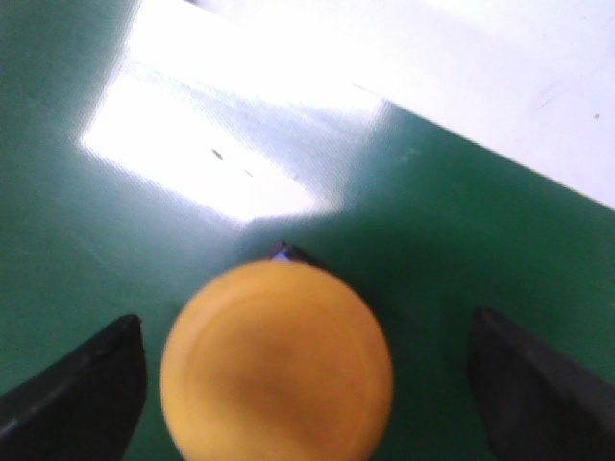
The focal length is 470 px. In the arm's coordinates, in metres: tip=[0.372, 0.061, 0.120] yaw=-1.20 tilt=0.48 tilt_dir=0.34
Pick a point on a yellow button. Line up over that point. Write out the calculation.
Yellow button: pixel (276, 361)
Going straight down, the gripper lands at: (316, 349)
Error right in the picture ≈ -0.008 m
Error up in the picture ≈ 0.001 m
Picture right, in the arm's axes = (cos(yaw), sin(yaw)) = (cos(-1.20), sin(-1.20)) = (0.362, -0.932)
Picture up, in the arm's axes = (-sin(yaw), cos(yaw)) = (0.932, 0.362)
Move = error right · picture right + error up · picture up = -0.008 · (0.362, -0.932) + 0.001 · (0.932, 0.362) = (-0.002, 0.008) m
Target = tip + move = (0.372, 0.061) + (-0.002, 0.008) = (0.370, 0.069) m
Length of the move = √((-0.002)² + 0.008²) = 0.008 m
Lined up before the move (within 0.02 m)? 0.008 < 0.02, so yes
